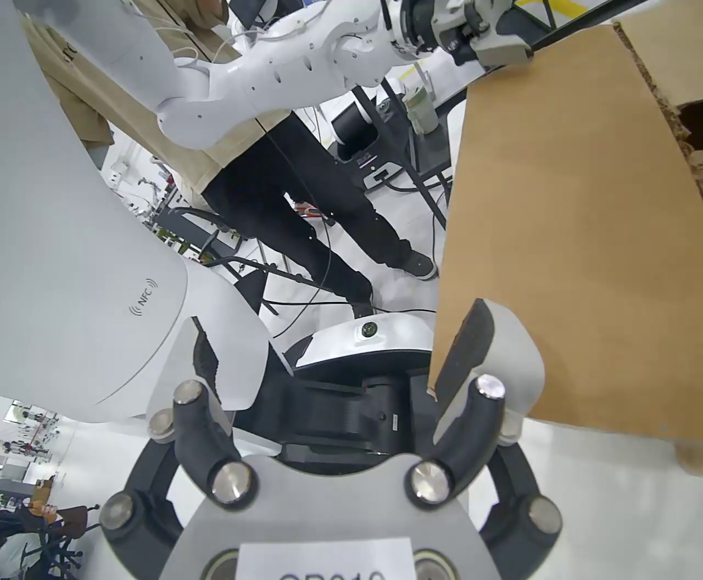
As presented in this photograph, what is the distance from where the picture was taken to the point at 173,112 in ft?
1.328

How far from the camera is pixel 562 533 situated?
0.193 m

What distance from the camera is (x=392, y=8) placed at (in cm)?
26.9

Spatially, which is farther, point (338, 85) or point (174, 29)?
point (174, 29)

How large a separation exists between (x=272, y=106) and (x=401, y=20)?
0.236 metres

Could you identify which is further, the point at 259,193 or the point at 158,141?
the point at 259,193

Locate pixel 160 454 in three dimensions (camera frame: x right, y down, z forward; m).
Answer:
(-0.053, 0.046, 0.077)

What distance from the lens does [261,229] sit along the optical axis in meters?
0.874

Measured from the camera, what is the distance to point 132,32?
29.8 cm

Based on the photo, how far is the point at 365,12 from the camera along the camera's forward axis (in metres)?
0.291

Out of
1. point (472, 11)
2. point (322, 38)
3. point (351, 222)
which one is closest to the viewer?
point (472, 11)

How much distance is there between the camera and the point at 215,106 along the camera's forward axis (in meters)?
0.412

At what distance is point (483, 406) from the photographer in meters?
0.073

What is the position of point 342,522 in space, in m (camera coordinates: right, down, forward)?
(0.000, 0.048, 0.057)

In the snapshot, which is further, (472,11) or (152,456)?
(472,11)

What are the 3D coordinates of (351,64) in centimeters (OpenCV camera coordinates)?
(1.2, -30.8, 34.4)

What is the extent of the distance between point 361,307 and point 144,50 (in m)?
1.003

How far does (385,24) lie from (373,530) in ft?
1.397

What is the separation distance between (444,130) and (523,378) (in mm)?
1027

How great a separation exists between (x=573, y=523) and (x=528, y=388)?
22.2 centimetres

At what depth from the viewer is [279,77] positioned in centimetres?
37.7

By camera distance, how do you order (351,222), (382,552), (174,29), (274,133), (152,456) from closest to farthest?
1. (382,552)
2. (152,456)
3. (174,29)
4. (274,133)
5. (351,222)

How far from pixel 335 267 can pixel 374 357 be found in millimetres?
436
